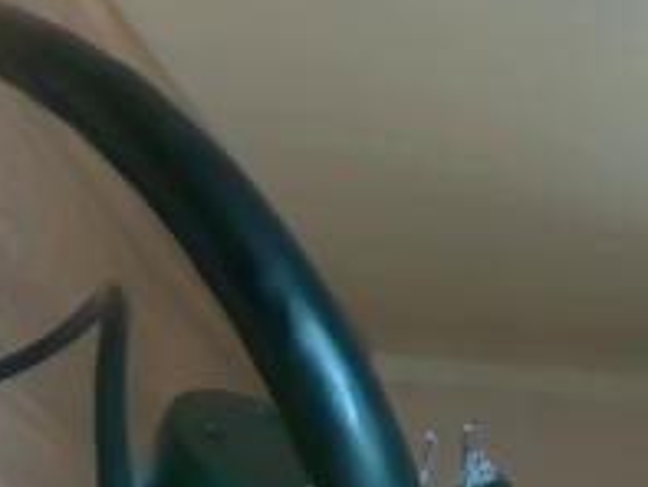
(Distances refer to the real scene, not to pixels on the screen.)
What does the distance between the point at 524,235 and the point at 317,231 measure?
18.3 cm

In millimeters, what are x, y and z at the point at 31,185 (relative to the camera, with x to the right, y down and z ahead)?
(-168, -35, 641)

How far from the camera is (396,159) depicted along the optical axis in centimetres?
79.9

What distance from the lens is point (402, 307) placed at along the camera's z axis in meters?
1.019

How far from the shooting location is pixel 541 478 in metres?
1.015

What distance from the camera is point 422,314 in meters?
1.024

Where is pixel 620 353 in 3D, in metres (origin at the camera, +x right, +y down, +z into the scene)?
(0.286, 0.106, 1.014)

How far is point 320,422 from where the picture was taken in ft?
0.237

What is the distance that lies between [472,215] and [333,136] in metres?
0.135

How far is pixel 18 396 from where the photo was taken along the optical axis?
0.639m

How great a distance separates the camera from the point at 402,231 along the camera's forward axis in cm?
89.5

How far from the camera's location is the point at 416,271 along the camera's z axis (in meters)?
0.952

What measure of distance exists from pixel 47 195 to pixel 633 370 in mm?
622

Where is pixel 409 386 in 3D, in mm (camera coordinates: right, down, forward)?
(91, 145, 1110)

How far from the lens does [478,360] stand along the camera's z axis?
108.5 centimetres

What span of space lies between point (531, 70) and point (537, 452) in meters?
0.481

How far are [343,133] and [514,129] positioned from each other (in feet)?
0.421
